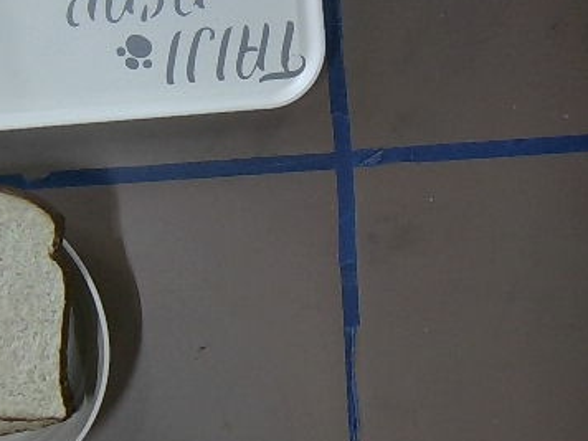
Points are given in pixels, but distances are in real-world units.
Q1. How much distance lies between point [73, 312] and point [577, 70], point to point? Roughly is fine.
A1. Around 0.33 m.

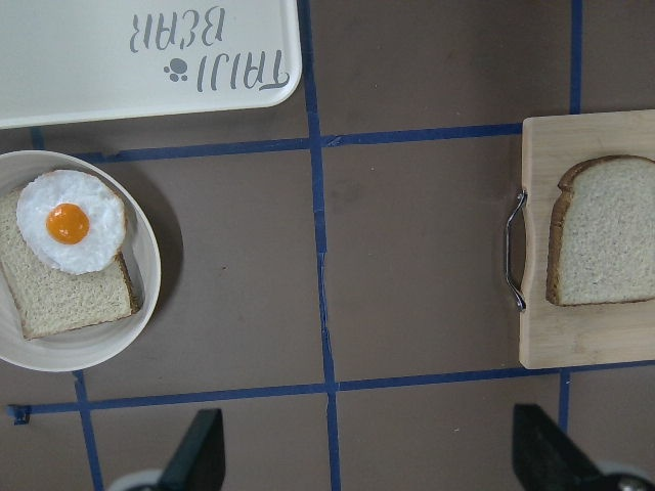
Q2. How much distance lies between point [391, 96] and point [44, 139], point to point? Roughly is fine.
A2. Around 0.31 m.

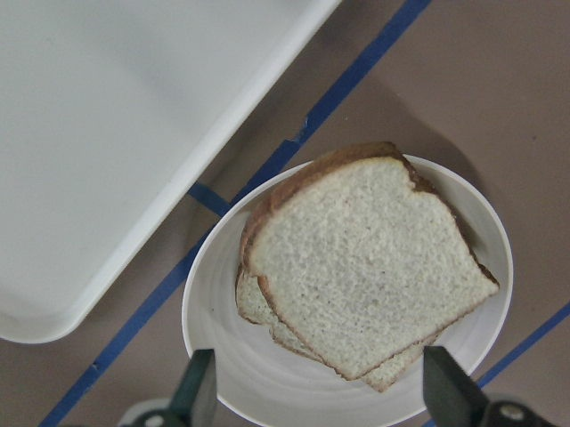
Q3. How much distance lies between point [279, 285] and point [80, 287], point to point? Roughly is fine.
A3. Around 0.12 m.

